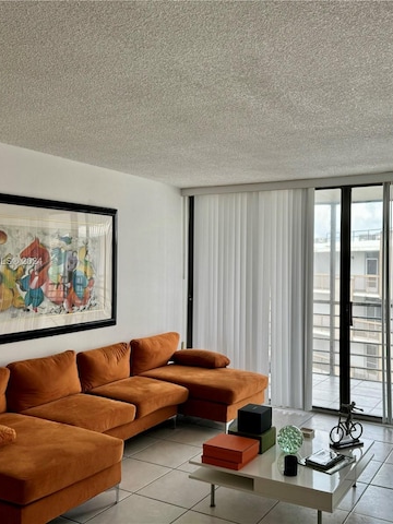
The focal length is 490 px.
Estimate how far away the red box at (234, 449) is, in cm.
318.6
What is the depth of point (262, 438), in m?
3.414
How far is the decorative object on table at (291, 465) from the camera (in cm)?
301.6
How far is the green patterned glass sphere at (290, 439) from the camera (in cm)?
325.4
